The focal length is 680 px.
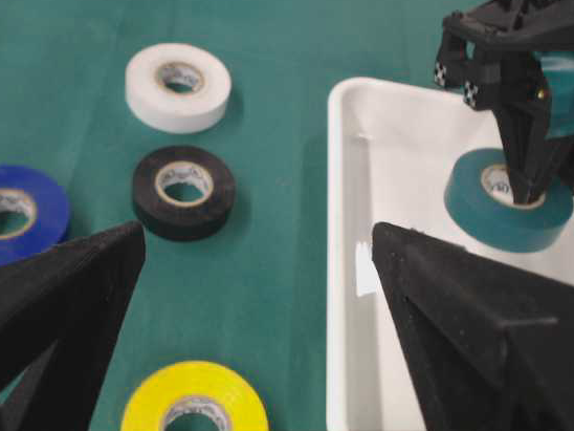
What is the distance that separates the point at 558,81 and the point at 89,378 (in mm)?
262

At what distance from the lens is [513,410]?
8.8 centimetres

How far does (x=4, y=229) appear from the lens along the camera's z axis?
0.392 m

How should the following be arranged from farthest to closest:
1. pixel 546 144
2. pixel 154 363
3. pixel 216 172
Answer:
pixel 216 172 > pixel 154 363 > pixel 546 144

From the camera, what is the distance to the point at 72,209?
41.3 cm

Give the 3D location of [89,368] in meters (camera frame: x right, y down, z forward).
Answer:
(-0.036, 0.028, 0.124)

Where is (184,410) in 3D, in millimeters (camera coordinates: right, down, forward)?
(-52, 100, 348)

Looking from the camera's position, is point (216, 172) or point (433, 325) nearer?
point (433, 325)

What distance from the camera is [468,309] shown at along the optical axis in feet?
0.323

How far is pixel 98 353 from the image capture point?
0.127 metres

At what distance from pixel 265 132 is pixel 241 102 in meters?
0.033

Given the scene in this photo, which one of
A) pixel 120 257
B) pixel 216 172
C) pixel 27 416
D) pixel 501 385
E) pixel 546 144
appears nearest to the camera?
pixel 501 385

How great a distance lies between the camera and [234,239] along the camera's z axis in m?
0.425

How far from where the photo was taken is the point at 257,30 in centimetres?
55.7

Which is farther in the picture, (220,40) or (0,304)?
(220,40)

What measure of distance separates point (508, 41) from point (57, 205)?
259 millimetres

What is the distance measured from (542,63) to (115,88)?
29.4 centimetres

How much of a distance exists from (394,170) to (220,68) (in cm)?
14.6

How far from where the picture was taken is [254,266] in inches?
16.39

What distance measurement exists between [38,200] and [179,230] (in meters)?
0.083

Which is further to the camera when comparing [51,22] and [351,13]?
[351,13]

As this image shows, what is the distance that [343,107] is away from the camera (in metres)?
0.471

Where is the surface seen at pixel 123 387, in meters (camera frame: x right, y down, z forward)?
(-0.085, 0.089, 0.353)
